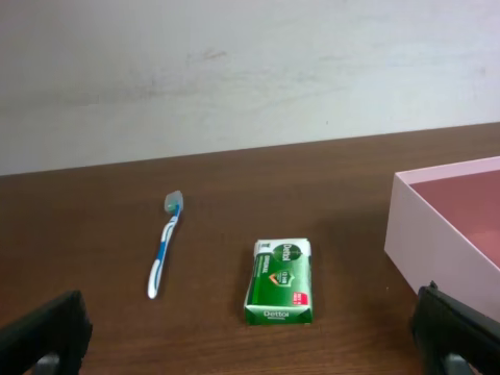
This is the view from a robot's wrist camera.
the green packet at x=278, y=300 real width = 53mm
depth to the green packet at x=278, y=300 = 279mm
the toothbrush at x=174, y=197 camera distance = 474mm
